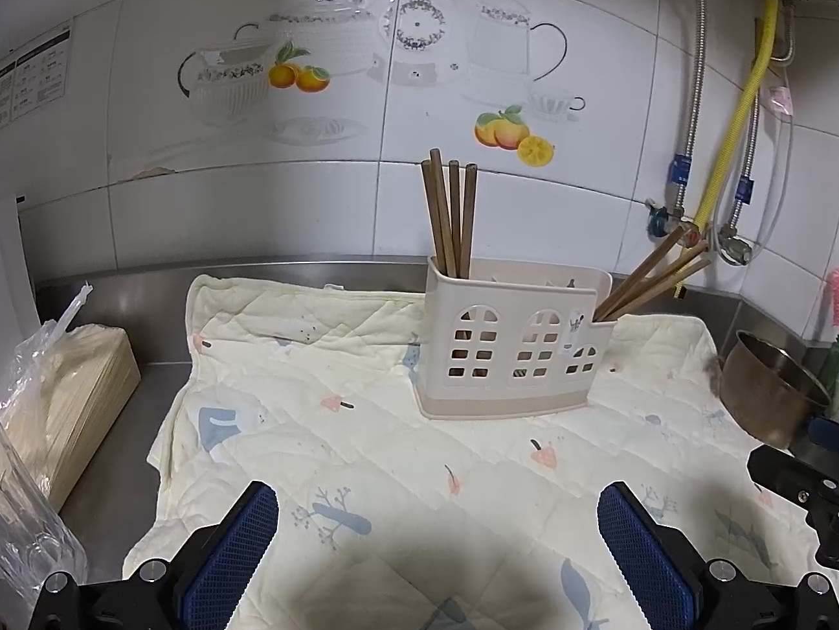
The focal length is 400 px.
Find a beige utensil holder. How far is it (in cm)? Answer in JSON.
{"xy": [511, 341], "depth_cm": 34.9}
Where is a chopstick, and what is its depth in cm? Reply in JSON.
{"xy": [471, 168], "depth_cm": 23.3}
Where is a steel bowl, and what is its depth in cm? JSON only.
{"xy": [770, 394], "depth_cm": 36.8}
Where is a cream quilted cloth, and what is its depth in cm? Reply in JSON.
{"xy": [439, 590], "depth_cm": 23.5}
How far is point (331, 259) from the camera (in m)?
0.410
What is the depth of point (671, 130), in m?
0.400
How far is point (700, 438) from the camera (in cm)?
39.5
